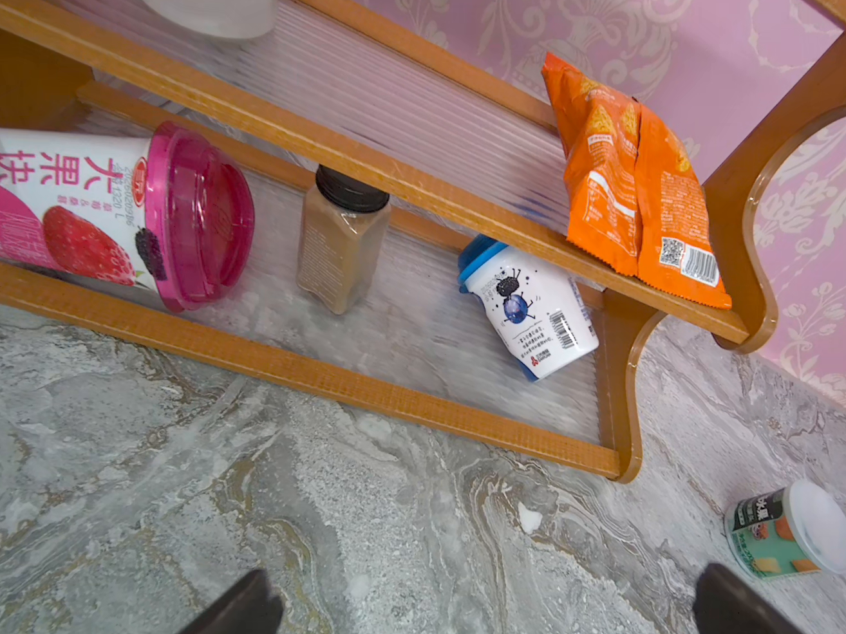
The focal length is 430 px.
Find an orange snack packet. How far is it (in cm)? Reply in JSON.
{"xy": [597, 112], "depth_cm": 24.6}
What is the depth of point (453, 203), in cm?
21.9
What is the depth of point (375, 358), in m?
0.33
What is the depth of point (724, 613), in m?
0.08
